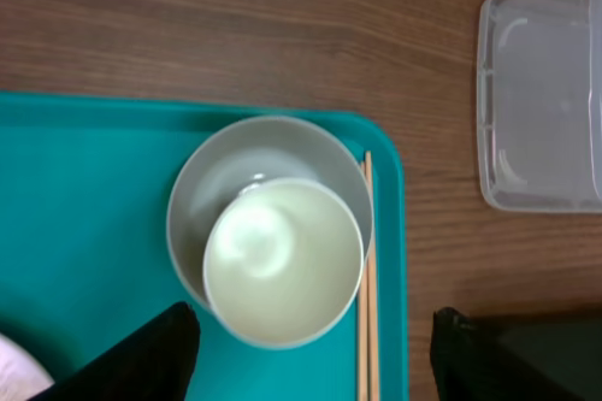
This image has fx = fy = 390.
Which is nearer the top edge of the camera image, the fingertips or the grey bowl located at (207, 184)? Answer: The grey bowl located at (207, 184) is nearer the top of the camera image than the fingertips.
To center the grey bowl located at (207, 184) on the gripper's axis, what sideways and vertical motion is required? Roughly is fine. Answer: To line the gripper up with the grey bowl located at (207, 184) in its own frame, it should move 6 centimeters to the left and 3 centimeters down.
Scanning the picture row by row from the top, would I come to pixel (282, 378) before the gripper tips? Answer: Nope.
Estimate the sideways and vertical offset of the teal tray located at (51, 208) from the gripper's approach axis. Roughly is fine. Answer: It's 15 centimeters to the left and 4 centimeters down.
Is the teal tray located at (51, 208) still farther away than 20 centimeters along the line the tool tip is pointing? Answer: Nope
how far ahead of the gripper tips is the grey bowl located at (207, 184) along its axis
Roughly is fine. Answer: About 13 centimeters.
